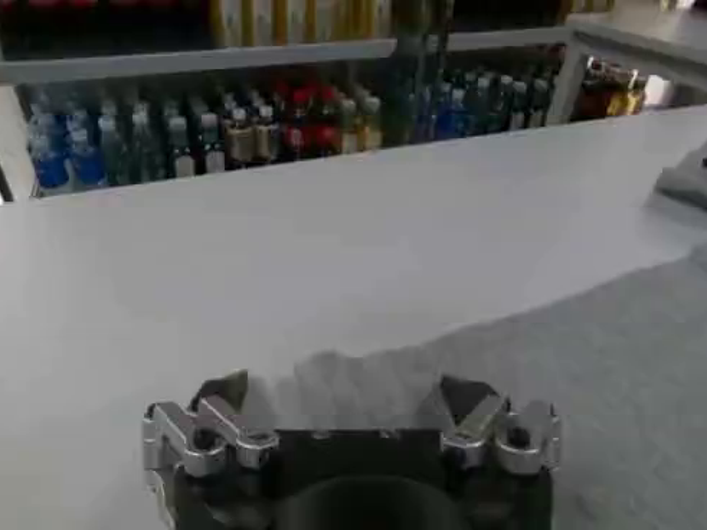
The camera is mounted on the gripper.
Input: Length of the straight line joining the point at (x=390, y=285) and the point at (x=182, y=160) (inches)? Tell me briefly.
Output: Straight line: 37.4 inches.
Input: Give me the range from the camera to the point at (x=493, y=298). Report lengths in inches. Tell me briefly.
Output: 11.6 inches, roughly.
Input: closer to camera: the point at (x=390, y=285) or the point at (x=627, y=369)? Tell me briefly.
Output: Should be the point at (x=627, y=369).
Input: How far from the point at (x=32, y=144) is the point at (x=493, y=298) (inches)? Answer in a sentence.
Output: That's roughly 42.7 inches.
